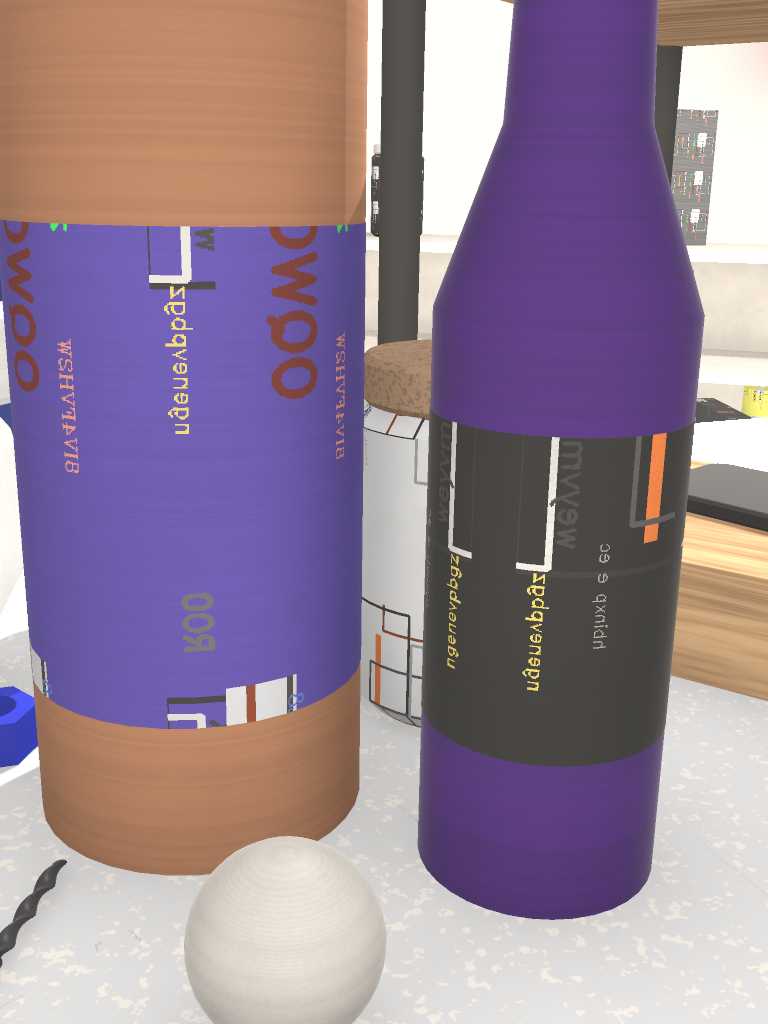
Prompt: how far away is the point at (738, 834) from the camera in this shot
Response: About 29.7 cm.

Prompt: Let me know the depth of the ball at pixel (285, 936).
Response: About 20.3 cm.

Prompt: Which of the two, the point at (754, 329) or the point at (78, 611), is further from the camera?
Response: The point at (754, 329).

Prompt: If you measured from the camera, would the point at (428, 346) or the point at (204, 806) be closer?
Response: The point at (204, 806).

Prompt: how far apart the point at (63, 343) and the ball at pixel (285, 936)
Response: About 13.1 cm.

